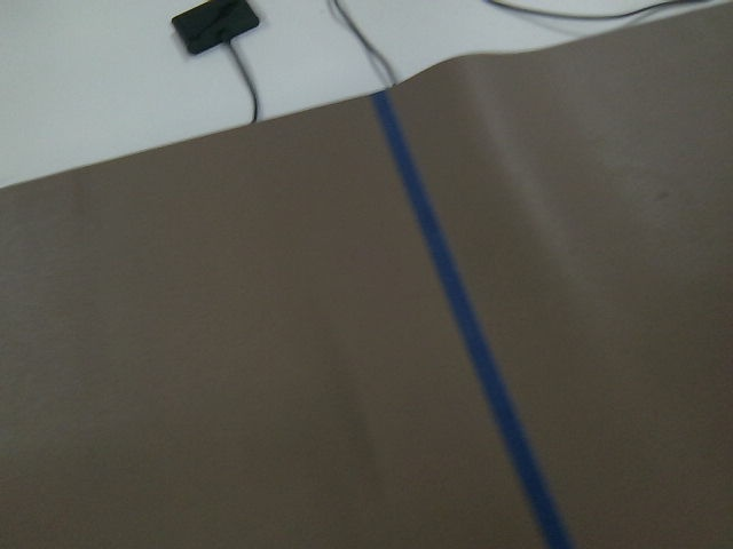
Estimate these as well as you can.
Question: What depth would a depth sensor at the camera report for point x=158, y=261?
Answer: 28.6 cm.

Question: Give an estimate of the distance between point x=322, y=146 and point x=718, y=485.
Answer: 24.7 cm.

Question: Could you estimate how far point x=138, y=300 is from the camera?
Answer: 27.9 cm.

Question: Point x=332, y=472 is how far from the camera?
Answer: 23.8 cm.

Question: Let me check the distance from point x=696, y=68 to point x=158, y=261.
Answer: 31.0 cm.

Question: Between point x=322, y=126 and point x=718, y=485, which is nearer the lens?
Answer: Point x=718, y=485.

